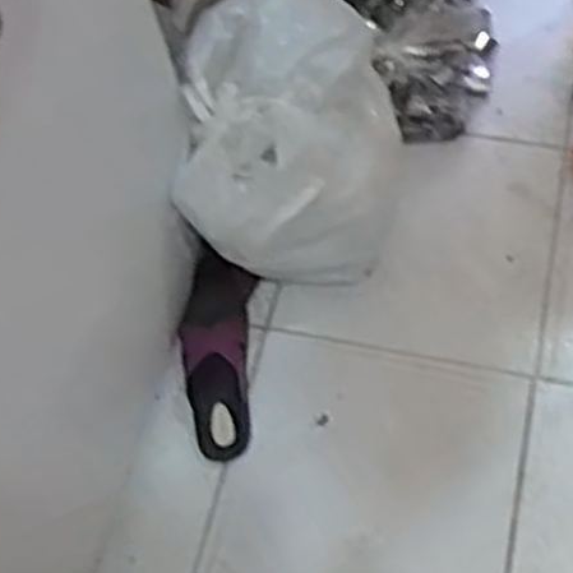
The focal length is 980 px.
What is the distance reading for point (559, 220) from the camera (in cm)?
145.2

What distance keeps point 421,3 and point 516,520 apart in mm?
761

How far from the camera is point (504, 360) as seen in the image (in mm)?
1405

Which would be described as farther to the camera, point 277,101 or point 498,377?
point 498,377

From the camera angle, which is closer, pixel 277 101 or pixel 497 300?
pixel 277 101

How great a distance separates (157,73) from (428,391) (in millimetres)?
580

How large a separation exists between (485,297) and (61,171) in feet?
2.412

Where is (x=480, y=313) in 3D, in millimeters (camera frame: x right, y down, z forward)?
(287, 39, 1435)

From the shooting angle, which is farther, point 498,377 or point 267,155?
point 498,377

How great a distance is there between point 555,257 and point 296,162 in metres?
0.441

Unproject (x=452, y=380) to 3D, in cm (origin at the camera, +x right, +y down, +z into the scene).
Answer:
(23.9, 13.4, 140.7)

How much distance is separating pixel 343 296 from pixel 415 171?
9.32 inches

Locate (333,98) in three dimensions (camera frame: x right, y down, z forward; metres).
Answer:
(0.062, -0.244, 1.255)

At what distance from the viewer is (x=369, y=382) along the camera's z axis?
141.5 centimetres

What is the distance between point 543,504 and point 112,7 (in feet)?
2.676

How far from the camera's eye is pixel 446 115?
1553 millimetres

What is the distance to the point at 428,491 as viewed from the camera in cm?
132.4

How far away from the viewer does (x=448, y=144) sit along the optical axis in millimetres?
1538

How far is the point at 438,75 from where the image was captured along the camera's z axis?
5.052 feet

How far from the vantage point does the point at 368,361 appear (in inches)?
56.37

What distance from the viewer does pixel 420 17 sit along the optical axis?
4.803ft
